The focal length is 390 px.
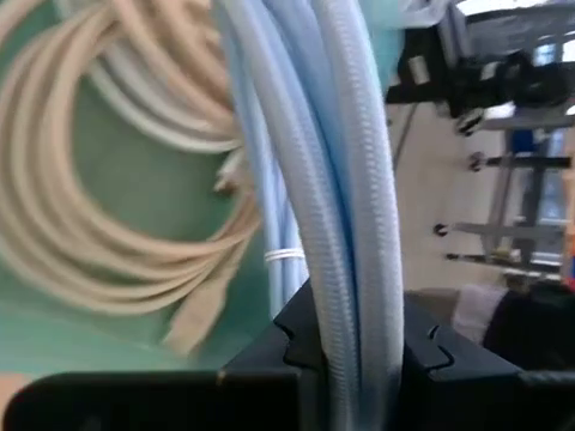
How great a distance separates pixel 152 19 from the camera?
159 mm

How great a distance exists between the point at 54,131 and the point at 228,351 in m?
0.145

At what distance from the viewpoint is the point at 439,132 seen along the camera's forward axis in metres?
3.124

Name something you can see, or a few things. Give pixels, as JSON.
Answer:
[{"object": "light-blue cable", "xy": [331, 205]}]

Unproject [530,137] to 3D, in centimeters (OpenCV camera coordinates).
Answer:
(231.4, -74.9, 357.3)

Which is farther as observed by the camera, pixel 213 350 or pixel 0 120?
pixel 213 350

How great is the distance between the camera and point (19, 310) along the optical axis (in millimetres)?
155

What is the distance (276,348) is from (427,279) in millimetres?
3339

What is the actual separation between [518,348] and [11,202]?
70.2cm

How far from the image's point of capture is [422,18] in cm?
27.4

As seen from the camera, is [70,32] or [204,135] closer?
[70,32]

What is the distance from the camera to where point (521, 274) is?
3.147 m

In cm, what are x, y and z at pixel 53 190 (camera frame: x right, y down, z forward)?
(-8.4, -0.9, 14.2)

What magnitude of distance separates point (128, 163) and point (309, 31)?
0.142 metres

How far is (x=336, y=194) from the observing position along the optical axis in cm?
6.6

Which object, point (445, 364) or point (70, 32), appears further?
point (70, 32)

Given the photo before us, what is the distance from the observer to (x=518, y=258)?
3.169 metres

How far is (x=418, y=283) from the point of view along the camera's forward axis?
3015 mm
